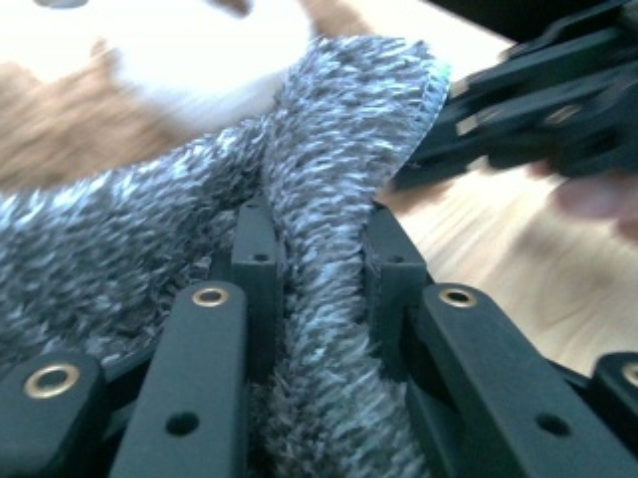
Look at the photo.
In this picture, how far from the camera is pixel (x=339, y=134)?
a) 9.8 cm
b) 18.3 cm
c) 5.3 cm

a

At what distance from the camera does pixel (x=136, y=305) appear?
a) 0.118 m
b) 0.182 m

a

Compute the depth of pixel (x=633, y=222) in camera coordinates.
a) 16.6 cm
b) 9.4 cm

a

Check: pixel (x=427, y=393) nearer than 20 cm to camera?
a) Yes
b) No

a

